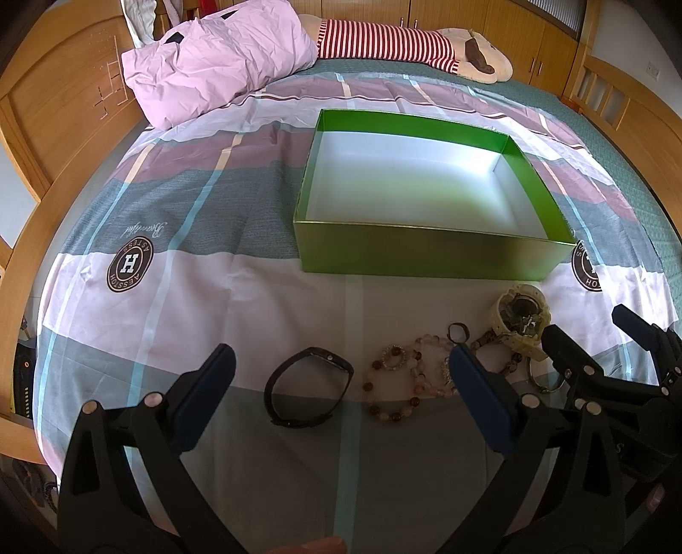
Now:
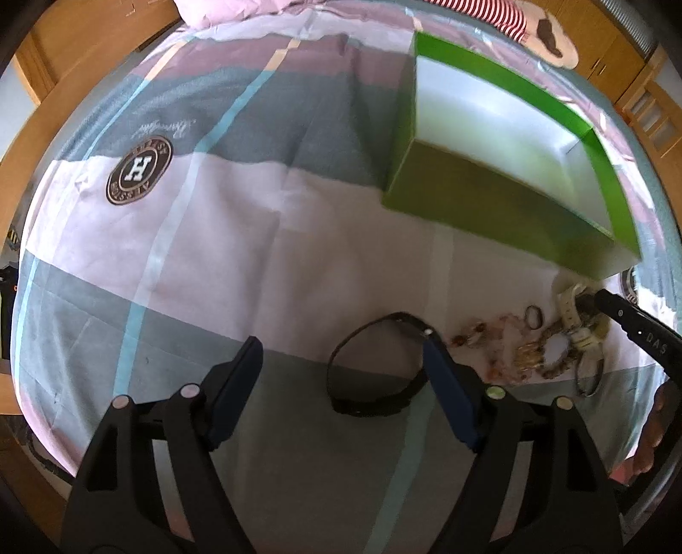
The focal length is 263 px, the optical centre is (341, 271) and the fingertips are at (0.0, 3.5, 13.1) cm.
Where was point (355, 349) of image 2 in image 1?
[289, 380]
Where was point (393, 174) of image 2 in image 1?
[301, 246]
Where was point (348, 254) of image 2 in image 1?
[280, 312]
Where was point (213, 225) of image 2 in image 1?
[185, 303]
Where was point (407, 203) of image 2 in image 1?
[320, 266]
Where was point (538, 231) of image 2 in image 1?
[452, 257]
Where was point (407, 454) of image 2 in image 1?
[345, 460]
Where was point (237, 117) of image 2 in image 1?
[197, 216]
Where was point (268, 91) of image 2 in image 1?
[218, 189]
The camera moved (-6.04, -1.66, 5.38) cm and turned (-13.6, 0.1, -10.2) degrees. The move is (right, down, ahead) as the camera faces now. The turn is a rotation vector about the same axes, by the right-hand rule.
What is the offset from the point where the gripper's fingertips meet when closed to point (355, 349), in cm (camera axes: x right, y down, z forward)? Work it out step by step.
Same point in image 1: (289, 380)
Lens distortion: too large to triangulate
Depth by eye ≈ 15.4 cm
Right of the camera ≈ 0.9 cm
Down from the camera ≈ 4.7 cm
From the fingertips = (right, down, depth) - fingertips = (0.9, 4.7, 15.4) - (0.0, 3.5, 13.1) = (0.9, 1.2, 2.3) cm
Is that point where the fingertips would close? no
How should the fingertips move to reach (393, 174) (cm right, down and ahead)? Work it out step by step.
Same point in image 1: (301, 246)
Lens distortion: small
Without the rotation = (301, 246) rotated by (13.6, -0.1, 10.2) degrees = (309, 173)
Shift in x = 309 - 393 = -84 px
Pixels from centre = 309 - 341 = -32 px
Depth = (focal length * move right - pixels from centre * move ahead) / shift = (263 * (-6.04) - (-32) * 5.38) / (-84) = (-1588.52 - (-172.16)) / (-84) = -1416.36 / (-84) = 16.9 cm
Right of the camera ≈ 3.6 cm
Down from the camera ≈ -6.6 cm
From the fingertips = (right, down, depth) - fingertips = (3.6, -6.6, 16.9) - (0.0, 3.5, 13.1) = (3.6, -10.1, 3.8) cm
Is that point where the fingertips would close? no
